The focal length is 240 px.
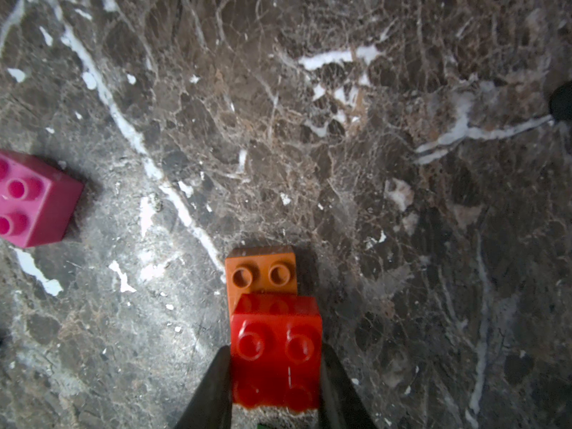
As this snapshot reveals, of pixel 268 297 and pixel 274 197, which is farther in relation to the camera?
pixel 274 197

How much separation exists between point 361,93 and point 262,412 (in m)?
0.167

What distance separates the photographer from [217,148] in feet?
0.397

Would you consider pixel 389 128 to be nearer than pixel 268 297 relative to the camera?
No

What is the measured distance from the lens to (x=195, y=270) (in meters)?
0.124

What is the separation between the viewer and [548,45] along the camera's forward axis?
5.09 inches

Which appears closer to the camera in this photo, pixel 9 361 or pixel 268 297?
pixel 268 297

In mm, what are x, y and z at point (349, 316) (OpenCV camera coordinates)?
(33, 51, 131)

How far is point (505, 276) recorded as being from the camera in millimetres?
135

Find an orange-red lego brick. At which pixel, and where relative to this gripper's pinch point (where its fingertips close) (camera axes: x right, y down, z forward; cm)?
(276, 349), offset (0.2, -0.9, -1.2)

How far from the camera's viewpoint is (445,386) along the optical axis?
5.39 inches

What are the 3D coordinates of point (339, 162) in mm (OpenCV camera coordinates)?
(27, -24, 126)

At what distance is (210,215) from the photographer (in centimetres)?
12.3

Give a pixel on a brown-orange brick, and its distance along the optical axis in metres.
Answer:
(260, 272), 0.104 metres

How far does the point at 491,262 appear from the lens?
13.4cm

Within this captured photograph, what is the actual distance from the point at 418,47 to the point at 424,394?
6.71 inches

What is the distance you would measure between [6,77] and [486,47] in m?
0.238

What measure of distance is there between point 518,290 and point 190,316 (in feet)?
0.578

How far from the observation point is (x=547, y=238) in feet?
0.444
